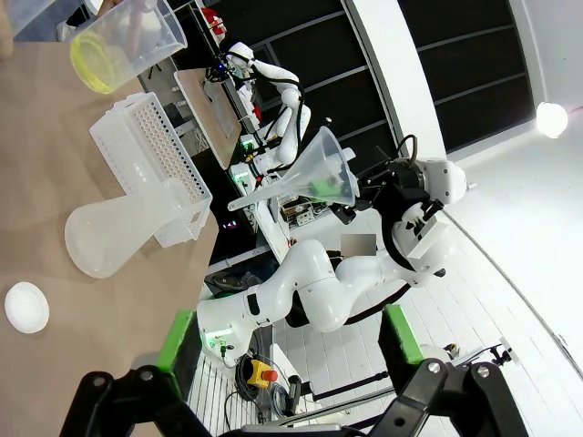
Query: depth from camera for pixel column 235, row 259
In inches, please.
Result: 85 in
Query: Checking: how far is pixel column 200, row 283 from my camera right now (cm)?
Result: 70 cm
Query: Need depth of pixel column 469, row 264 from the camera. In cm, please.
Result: 310 cm
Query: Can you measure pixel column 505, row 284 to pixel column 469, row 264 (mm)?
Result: 478 mm
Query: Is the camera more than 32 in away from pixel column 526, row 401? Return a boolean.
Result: True
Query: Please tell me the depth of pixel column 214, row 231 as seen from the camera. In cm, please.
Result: 90 cm
